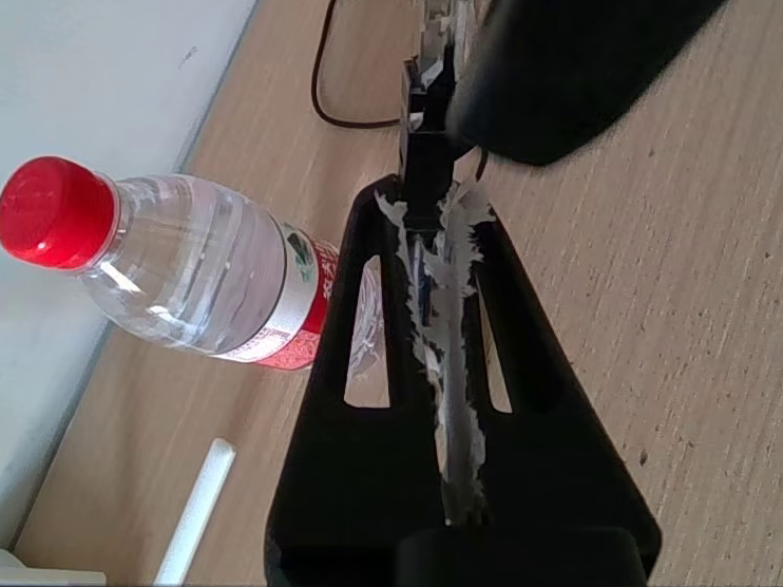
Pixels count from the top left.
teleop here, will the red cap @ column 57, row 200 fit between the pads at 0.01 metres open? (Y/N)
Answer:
N.
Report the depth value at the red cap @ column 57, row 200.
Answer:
19.6 centimetres.
